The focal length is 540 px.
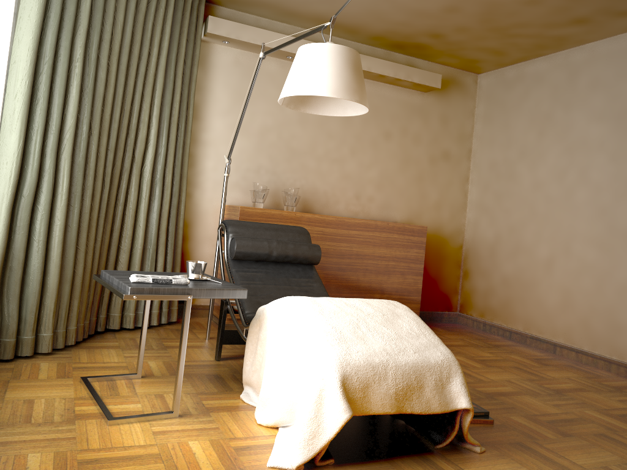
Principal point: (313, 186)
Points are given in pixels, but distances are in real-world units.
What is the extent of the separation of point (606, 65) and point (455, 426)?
324 centimetres

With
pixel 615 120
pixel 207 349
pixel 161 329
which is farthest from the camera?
pixel 615 120

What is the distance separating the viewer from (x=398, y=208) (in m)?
5.02

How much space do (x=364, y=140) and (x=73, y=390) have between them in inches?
126

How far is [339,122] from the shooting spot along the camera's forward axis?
4774 millimetres

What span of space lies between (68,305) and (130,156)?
0.99 meters

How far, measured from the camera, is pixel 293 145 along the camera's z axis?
4.59 meters

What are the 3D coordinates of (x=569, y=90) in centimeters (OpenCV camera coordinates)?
(209, -78, 442)

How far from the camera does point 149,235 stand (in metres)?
3.67

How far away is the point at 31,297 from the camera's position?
2744 mm

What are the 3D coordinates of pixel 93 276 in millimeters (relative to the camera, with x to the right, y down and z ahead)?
(-1020, 421, 2512)

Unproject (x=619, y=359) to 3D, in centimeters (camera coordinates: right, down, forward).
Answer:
(213, 121, 377)

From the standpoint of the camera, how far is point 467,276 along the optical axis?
5244 mm

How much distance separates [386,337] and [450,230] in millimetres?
3302

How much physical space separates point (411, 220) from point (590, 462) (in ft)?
9.95

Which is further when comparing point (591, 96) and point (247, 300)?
point (591, 96)

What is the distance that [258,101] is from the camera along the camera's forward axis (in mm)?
4458

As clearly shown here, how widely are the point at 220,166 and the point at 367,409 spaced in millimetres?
2747

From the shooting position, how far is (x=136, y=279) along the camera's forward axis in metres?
2.22

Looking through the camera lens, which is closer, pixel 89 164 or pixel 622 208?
pixel 89 164

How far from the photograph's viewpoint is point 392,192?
5001 mm

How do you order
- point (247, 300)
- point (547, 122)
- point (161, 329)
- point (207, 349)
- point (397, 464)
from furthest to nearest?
point (547, 122), point (161, 329), point (207, 349), point (247, 300), point (397, 464)
